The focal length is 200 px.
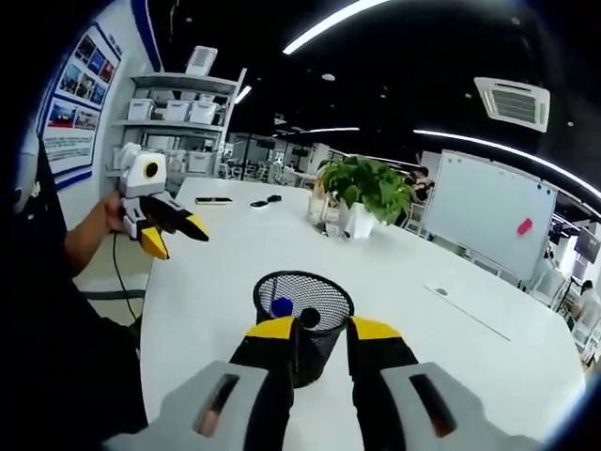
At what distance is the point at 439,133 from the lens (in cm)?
320.0

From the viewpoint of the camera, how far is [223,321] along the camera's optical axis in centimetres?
22.4

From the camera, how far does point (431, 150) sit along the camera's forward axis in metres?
4.18

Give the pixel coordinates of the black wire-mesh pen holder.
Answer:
(303, 300)

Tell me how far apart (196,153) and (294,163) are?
162.68 inches

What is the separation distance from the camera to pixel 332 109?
163.33 inches

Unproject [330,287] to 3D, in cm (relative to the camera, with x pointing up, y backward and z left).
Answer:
(-5.9, -19.9, -1.6)

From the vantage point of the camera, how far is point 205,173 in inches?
79.99

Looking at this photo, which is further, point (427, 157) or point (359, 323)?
point (427, 157)

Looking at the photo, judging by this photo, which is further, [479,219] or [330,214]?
[479,219]

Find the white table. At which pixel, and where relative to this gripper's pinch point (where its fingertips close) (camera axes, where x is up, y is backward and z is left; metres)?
(197, 292), offset (-0.043, -0.131, 0.194)

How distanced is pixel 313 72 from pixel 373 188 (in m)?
3.34

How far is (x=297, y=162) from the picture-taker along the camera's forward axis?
5724 mm

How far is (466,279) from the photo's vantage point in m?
0.55

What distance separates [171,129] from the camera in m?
1.76

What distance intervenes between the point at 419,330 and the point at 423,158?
541.0cm

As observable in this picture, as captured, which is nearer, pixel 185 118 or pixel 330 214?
pixel 330 214

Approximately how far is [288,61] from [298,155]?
10.796 feet

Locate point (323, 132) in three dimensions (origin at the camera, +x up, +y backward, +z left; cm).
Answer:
(290.4, -545.8, -25.8)
